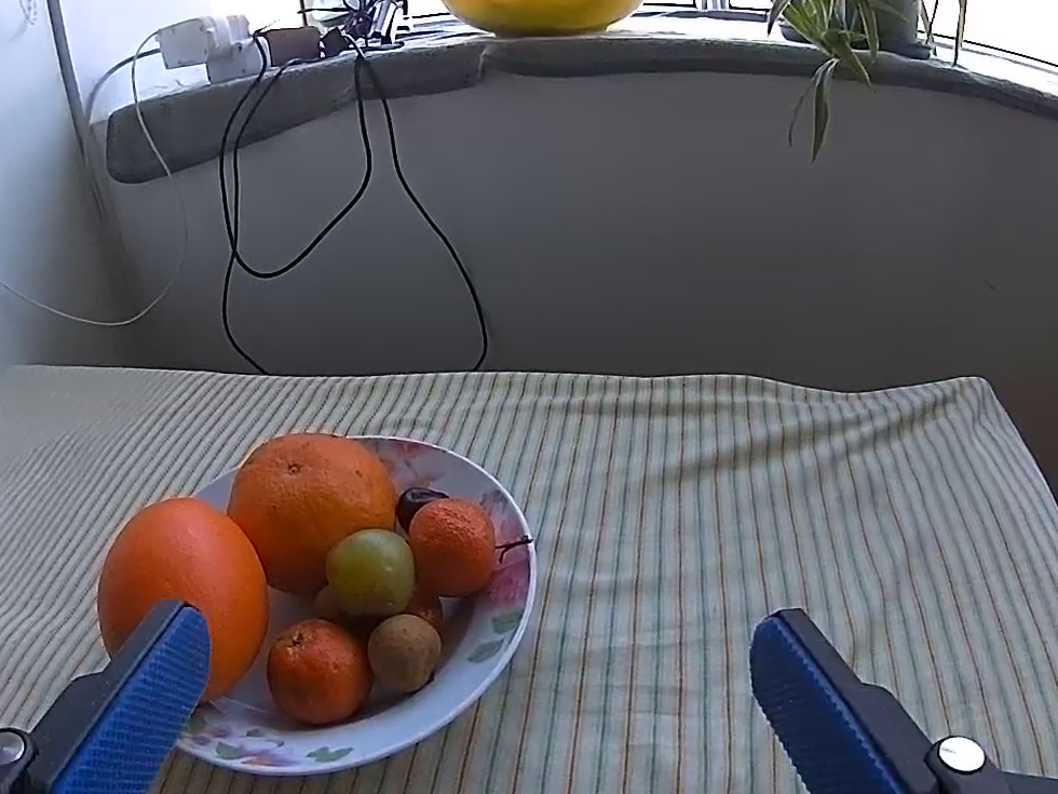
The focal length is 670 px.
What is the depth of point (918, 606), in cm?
22.8
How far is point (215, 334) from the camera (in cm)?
68.1
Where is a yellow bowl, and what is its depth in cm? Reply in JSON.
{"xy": [541, 0], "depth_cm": 44.6}
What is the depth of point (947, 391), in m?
0.32
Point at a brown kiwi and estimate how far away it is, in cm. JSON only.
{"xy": [403, 653], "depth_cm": 21.4}
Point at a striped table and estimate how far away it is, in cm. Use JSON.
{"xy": [686, 496], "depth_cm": 30.9}
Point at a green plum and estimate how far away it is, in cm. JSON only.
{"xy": [370, 573], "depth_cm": 22.3}
